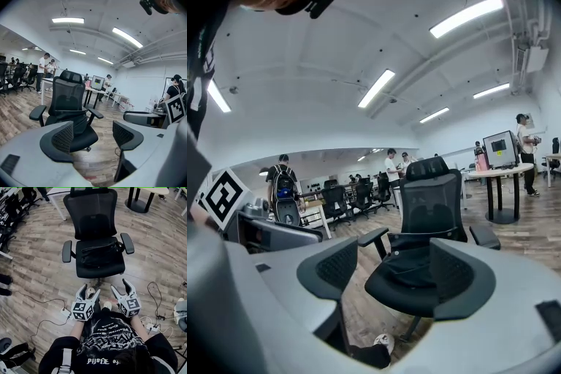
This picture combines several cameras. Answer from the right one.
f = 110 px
Prompt: Give the depth of the bag at (410, 278) relative to the camera. Use a full sentence.
Response: In camera coordinates, the bag at (410, 278) has a depth of 38 cm.

Prompt: Tell me the distance between the camera and the spot at pixel (479, 129). Use a full sentence.
Response: The spot at pixel (479, 129) appears at a camera distance of 277 cm.

Prompt: what is distance between the spot at pixel (310, 110) and the bag at (410, 278)
Use a full sentence.
Response: distance from the spot at pixel (310, 110) to the bag at (410, 278) is roughly 432 cm

Prompt: Please determine whether the spot at pixel (384, 252) is closer to the camera than the spot at pixel (310, 110). (Y/N)
Response: Y.

Prompt: the depth at the spot at pixel (391, 146)? Use a full sentence.
Response: From the viewpoint of this photo, the spot at pixel (391, 146) is 442 cm away.

Prompt: Give me the depth of the spot at pixel (475, 176). Use a full sentence.
Response: The depth of the spot at pixel (475, 176) is 105 cm.

